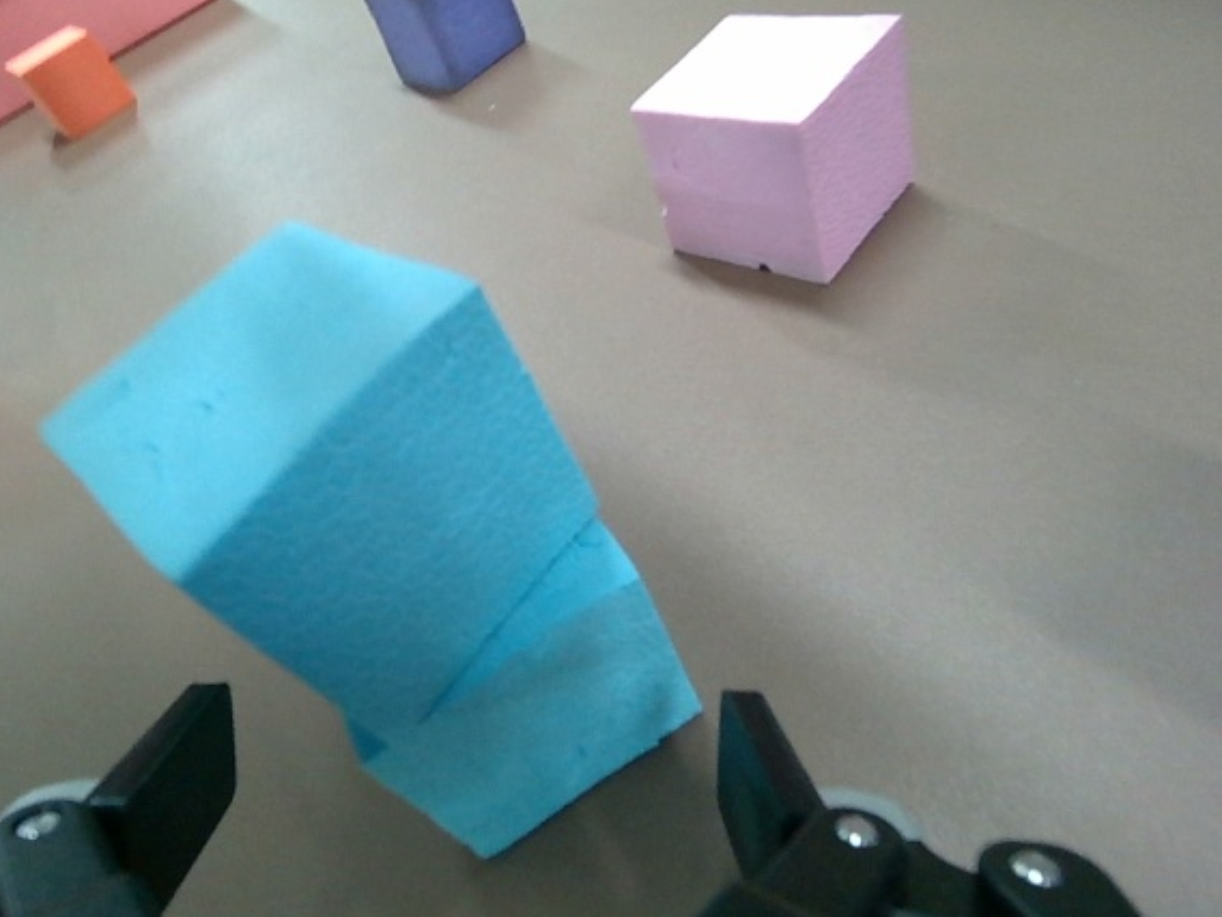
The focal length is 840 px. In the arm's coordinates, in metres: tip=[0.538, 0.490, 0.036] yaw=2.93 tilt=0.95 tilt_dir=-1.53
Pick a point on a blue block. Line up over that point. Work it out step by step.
Blue block: at (439, 3)
Spot straight below the gripper: (484, 706)
Gap right in the picture ≈ -0.037 m
Gap up in the picture ≈ 0.410 m
Picture right, in the arm's axes = (cos(yaw), sin(yaw)) = (cos(2.93), sin(2.93)) = (-0.978, 0.210)
Picture up, in the arm's axes = (-sin(yaw), cos(yaw)) = (-0.210, -0.978)
Move = gap right × picture right + gap up × picture up = -0.037 × (-0.978, 0.210) + 0.410 × (-0.210, -0.978) = (-0.050, -0.409) m
New position = tip + move = (0.538, 0.490) + (-0.050, -0.409) = (0.488, 0.081) m
Distance to move = √((-0.050)² + (-0.409)²) = 0.412 m
Already lined up (within 0.02 m)? 0.412 ≥ 0.02, so no
